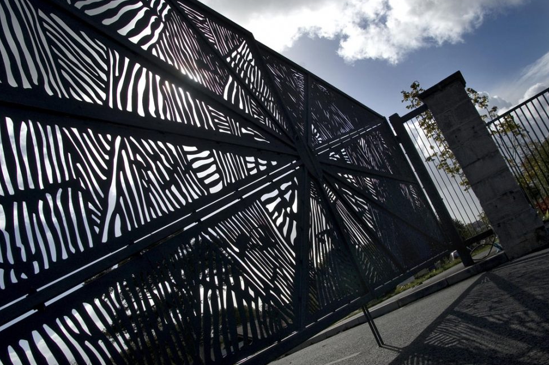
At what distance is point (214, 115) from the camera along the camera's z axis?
283 cm

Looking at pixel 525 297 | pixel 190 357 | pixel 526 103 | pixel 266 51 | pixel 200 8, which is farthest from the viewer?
pixel 526 103

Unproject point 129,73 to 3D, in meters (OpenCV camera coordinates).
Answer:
(-0.93, -0.69, 2.32)

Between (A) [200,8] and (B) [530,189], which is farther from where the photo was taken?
(B) [530,189]

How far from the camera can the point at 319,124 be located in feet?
14.6

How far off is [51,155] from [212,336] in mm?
1269

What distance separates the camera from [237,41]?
3.74m

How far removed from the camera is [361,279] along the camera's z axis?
3.35 metres

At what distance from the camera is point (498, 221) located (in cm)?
483

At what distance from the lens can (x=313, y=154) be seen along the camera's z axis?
12.2ft

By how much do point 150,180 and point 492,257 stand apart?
4.50 metres

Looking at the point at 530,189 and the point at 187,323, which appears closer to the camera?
the point at 187,323

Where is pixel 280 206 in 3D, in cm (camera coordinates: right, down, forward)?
(5, 19, 294)

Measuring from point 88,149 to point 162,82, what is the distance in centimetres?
82

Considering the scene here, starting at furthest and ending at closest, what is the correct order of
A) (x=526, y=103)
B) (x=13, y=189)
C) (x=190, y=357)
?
(x=526, y=103)
(x=190, y=357)
(x=13, y=189)

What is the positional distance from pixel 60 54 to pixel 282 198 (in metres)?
1.81

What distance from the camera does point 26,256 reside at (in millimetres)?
1518

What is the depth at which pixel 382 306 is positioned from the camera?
554 cm

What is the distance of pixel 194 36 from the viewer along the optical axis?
10.3 feet

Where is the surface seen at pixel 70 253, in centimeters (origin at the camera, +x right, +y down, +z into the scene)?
(-92, 32, 164)

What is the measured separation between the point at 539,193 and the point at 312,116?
17.8 ft

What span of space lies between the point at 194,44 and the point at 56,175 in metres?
1.80
